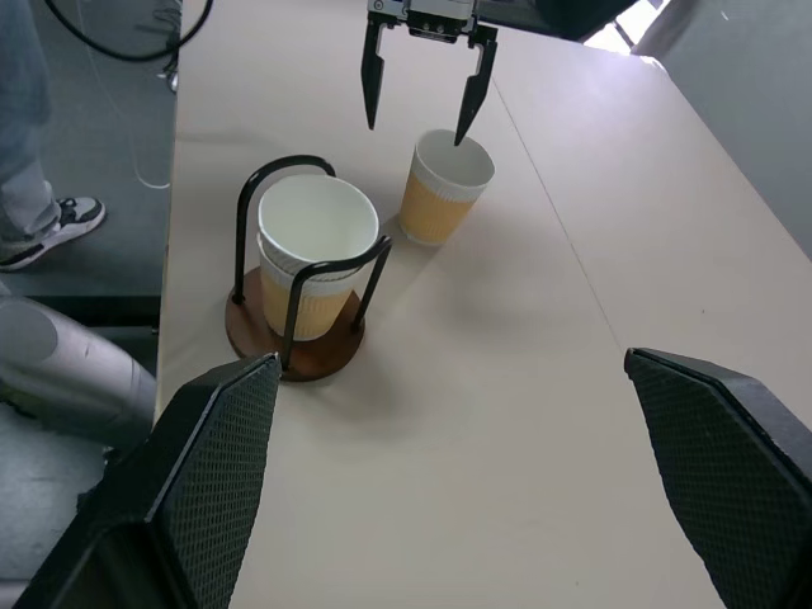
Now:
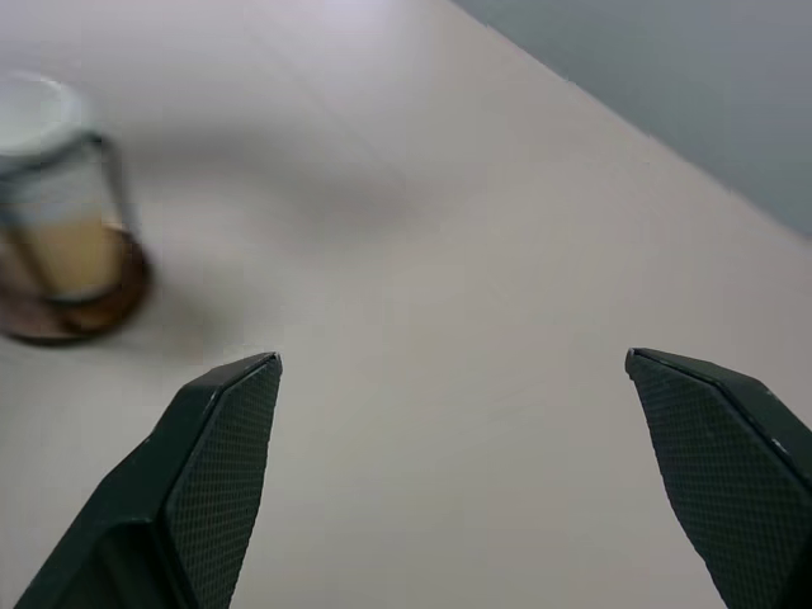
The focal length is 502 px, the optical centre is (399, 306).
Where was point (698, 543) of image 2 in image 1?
on the gripper
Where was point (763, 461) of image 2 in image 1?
on the gripper
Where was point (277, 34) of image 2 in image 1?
[527, 121]
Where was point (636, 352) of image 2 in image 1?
on the gripper
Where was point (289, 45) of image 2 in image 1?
[536, 135]
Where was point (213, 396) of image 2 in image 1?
on the gripper
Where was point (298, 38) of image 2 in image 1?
[546, 130]
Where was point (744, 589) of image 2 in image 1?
on the gripper
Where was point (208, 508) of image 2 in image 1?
on the gripper
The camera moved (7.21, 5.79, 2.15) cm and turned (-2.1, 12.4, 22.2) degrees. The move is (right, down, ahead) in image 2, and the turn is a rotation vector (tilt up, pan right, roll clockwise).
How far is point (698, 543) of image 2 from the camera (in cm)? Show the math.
Same point in image 1: it moves with the camera, so can't triangulate
Depth ≈ 8.0 cm
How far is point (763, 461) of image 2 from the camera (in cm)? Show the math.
Same point in image 1: it moves with the camera, so can't triangulate
Depth ≈ 6.5 cm
